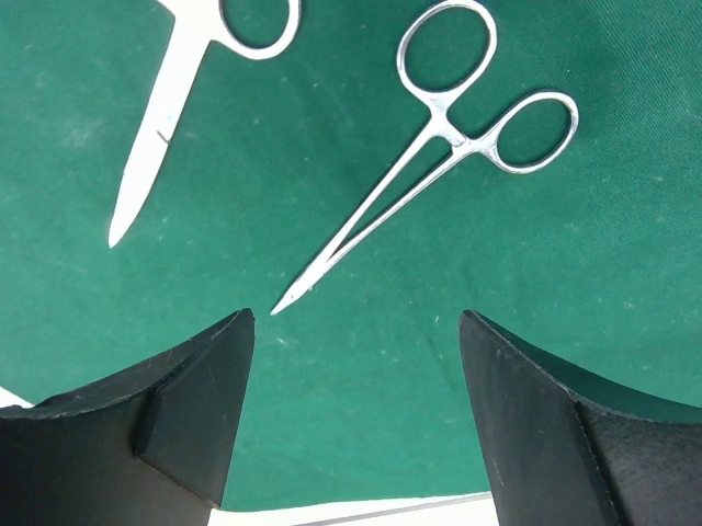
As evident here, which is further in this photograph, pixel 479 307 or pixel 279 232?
pixel 479 307

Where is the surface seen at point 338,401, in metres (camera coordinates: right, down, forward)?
(-0.014, 0.087, 0.284)

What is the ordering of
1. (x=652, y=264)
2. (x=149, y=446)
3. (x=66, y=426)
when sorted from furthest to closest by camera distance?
(x=652, y=264), (x=149, y=446), (x=66, y=426)

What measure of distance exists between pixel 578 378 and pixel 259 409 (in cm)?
24.9

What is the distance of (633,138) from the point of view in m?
0.146

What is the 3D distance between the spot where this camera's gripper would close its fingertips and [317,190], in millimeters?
56

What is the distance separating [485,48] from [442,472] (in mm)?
326

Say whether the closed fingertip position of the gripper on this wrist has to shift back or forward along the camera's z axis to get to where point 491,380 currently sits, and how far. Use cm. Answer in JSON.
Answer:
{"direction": "back", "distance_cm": 3.2}

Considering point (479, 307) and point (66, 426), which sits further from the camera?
point (479, 307)

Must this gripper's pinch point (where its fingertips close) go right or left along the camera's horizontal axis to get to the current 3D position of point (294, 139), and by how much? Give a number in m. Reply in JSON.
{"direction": "left", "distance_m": 0.022}

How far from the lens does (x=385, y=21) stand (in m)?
0.127

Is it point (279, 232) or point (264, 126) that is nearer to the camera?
point (264, 126)

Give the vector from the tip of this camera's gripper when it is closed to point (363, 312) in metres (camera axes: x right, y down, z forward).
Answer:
(0.003, 0.004, 0.071)

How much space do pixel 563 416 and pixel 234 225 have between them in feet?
0.487

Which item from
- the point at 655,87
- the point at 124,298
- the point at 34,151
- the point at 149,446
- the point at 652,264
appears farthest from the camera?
the point at 124,298

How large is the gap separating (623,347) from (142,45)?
253 millimetres

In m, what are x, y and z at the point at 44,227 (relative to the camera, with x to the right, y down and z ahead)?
(-0.142, -0.019, 0.192)

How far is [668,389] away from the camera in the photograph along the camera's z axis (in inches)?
9.94

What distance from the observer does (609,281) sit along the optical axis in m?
0.194

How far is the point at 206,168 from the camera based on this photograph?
0.166 metres

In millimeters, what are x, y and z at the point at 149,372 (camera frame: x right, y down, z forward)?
(-45, 22, 92)

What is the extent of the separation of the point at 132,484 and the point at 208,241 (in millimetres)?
133

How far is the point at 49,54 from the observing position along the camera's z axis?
0.458ft

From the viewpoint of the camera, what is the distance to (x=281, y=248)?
0.193 metres

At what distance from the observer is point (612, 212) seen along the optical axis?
16.9 cm

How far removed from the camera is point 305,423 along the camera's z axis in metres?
0.308
